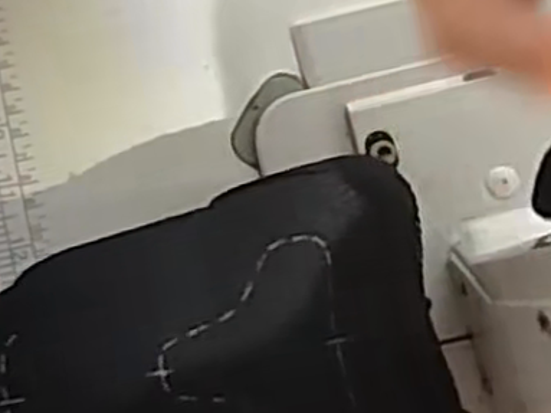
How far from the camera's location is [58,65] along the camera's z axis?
39.3 centimetres

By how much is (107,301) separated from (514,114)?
0.600 ft

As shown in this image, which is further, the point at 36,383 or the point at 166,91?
the point at 166,91

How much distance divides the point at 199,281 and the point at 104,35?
13.7cm

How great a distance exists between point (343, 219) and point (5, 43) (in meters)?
0.17

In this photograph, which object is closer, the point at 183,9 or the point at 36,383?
the point at 36,383

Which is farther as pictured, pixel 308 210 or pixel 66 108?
pixel 66 108

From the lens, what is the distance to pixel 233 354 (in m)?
0.31

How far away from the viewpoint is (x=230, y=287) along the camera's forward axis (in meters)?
0.31

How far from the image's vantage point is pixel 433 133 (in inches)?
15.50

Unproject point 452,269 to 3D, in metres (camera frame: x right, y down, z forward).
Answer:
(0.067, 0.024, 0.382)

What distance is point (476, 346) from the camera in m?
0.38

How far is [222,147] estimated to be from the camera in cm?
39.8

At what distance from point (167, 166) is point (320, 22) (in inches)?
3.50

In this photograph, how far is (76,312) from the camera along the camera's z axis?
0.31 metres

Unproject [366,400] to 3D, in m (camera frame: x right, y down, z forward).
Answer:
(0.028, 0.061, 0.311)

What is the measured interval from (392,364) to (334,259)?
0.04 meters

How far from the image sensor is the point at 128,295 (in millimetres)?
310

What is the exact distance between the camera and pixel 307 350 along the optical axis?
1.026 feet

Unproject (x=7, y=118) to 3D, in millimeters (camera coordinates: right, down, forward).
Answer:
(-110, -36, 386)

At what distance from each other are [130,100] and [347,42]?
9.4 cm
